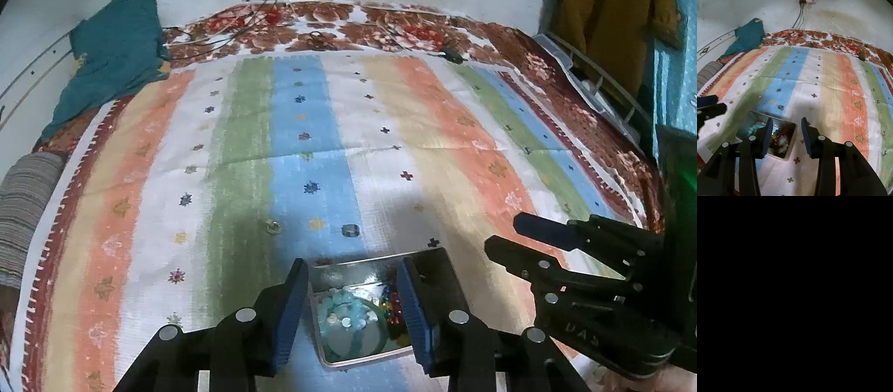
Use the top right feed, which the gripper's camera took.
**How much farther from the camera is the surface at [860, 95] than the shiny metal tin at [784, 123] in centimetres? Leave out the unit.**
10.7

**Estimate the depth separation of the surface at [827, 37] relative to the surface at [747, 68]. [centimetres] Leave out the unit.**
20.3

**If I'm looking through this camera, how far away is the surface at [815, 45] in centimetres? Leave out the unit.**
66.2

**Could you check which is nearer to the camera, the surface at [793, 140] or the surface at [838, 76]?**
surface at [793, 140]

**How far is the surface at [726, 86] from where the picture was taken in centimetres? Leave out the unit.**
40.9

